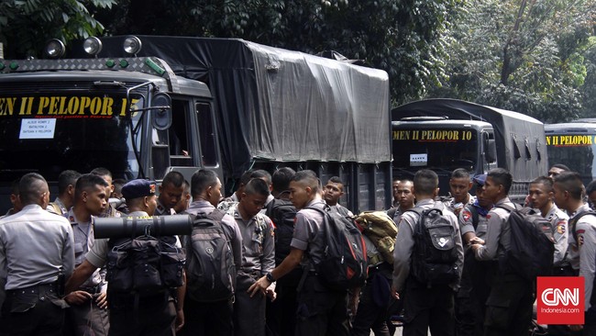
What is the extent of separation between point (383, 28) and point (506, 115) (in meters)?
2.98

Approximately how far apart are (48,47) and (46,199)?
421 centimetres

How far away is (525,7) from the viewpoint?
1281 inches

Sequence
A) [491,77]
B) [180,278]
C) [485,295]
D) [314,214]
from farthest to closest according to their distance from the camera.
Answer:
[491,77] → [485,295] → [314,214] → [180,278]

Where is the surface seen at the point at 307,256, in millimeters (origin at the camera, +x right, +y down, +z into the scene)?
(72, 658, 7117)

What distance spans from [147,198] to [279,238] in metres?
2.00

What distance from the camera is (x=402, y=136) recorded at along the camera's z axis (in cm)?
1695

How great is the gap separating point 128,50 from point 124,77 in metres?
1.18

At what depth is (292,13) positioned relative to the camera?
669 inches

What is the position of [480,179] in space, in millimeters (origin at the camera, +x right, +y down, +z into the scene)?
(1682, 106, 8844)

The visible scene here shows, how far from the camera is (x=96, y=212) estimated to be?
647cm

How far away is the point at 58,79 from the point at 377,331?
12.3ft

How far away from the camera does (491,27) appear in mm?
30906

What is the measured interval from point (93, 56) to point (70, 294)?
449 cm

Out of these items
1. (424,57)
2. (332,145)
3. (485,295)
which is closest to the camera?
(485,295)

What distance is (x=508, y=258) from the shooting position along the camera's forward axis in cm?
757

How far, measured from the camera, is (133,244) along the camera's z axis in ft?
18.4

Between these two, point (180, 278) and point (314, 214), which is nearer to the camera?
point (180, 278)

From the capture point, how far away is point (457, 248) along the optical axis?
747 centimetres

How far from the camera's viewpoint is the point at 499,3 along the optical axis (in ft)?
105

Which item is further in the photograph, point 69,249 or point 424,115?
point 424,115

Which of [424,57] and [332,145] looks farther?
[424,57]

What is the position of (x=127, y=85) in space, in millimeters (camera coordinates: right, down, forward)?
(-1570, -758, 8836)
